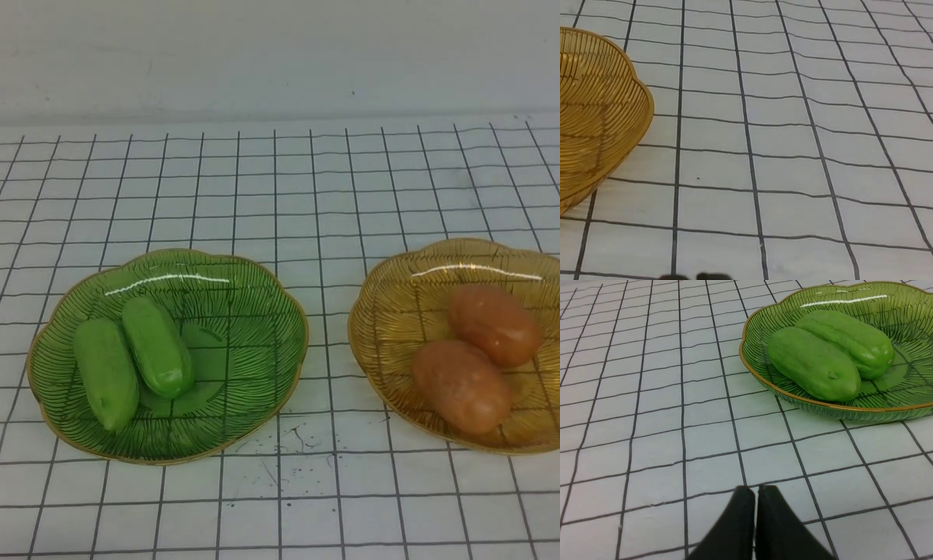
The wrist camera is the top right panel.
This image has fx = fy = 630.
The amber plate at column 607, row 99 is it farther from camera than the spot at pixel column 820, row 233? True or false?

true

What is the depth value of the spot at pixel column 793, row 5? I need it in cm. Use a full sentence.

The range from the camera to the spot at pixel column 793, row 5 is 66.0 cm.

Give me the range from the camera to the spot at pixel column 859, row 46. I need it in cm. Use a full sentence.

The distance between the lens and the spot at pixel column 859, row 46 is 59.6 cm.

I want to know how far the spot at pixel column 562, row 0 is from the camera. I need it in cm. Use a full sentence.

The z-distance from the camera to the spot at pixel column 562, row 0 is 58.8 cm.

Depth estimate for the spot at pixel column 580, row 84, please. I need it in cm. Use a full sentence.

The camera is separated from the spot at pixel column 580, row 84 by 43.8 cm.

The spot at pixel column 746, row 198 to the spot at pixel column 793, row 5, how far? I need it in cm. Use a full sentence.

The distance from the spot at pixel column 746, row 198 to the spot at pixel column 793, row 5 is 33.5 cm.

